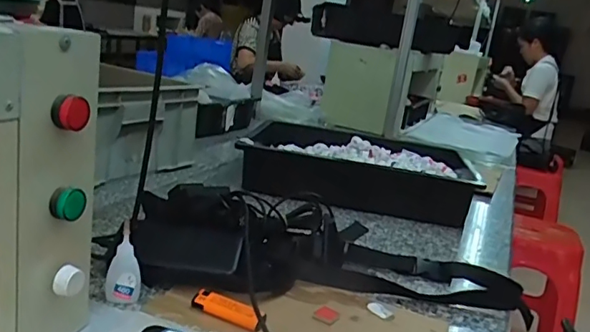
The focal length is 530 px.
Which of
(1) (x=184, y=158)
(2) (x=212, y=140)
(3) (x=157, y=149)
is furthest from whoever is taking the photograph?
(2) (x=212, y=140)

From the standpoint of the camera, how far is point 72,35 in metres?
0.417

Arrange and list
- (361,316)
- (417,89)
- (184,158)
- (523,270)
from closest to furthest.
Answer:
(361,316), (184,158), (523,270), (417,89)

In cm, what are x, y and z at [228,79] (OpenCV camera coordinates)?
(-21.9, -28.4, 174.2)

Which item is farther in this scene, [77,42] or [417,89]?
[417,89]

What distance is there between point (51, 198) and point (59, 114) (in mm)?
73

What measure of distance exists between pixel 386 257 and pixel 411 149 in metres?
0.534

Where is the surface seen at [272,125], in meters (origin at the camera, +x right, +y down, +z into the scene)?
(-0.054, -0.096, 1.271)

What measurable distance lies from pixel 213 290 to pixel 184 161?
0.543 metres

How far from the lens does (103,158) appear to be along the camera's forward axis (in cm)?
92.3

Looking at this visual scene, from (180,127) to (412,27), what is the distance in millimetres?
746

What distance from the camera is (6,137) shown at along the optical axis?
0.379 meters

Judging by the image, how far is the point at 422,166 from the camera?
1132mm

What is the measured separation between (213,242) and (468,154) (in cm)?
140.0

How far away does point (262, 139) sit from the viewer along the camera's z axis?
1269mm

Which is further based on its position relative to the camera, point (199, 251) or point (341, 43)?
point (341, 43)

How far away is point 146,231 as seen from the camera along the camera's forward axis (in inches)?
26.66

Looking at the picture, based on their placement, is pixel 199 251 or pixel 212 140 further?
pixel 212 140

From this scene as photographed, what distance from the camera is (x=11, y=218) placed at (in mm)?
398

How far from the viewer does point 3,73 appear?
1.197ft

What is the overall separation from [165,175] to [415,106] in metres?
1.119

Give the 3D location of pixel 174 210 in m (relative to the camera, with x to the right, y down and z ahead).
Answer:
(-0.158, 0.059, 0.698)

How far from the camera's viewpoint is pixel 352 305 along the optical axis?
626 millimetres
